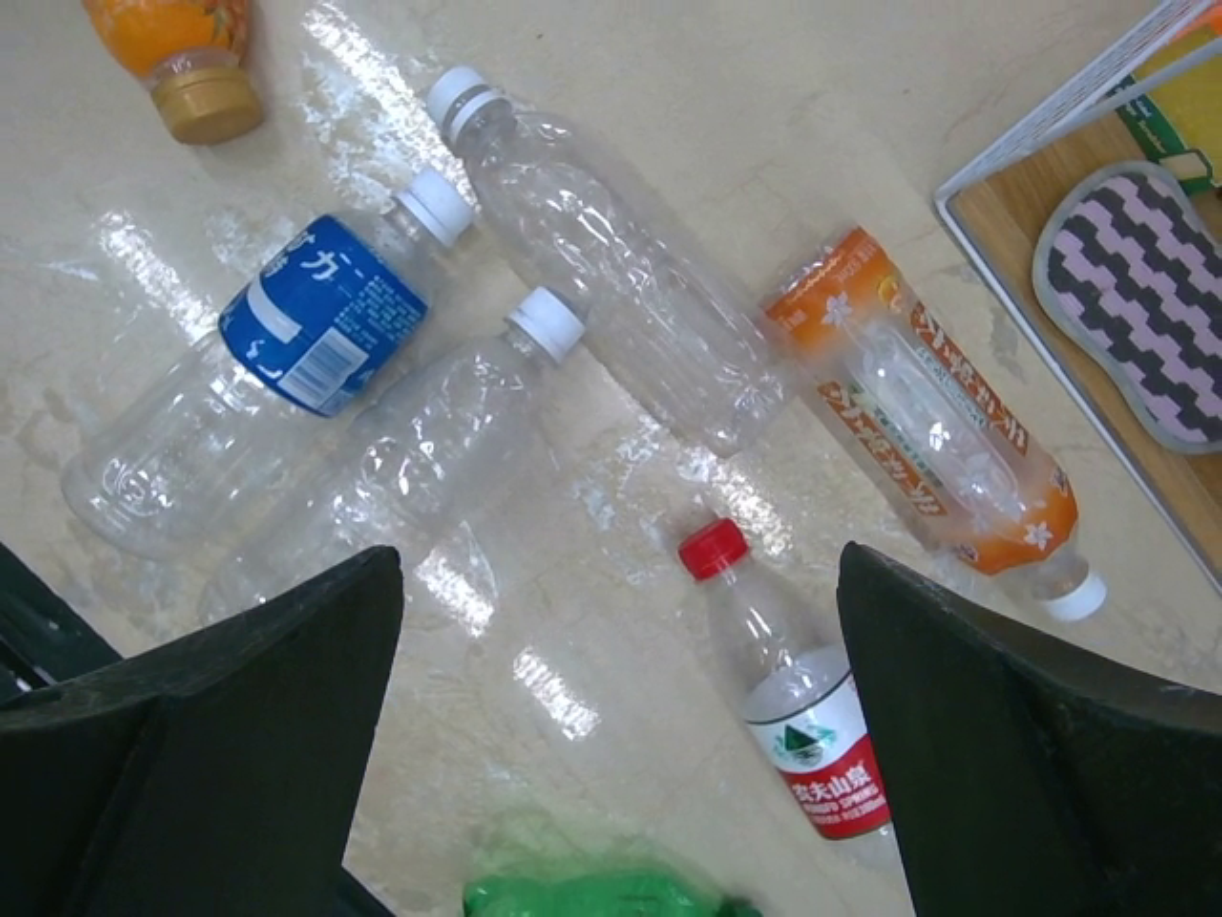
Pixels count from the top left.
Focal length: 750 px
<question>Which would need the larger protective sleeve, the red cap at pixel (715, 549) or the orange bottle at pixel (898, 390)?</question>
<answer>The orange bottle</answer>
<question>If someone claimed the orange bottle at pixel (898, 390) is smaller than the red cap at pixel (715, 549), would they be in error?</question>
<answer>Yes</answer>
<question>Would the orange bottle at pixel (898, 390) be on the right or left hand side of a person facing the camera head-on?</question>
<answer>Left</answer>
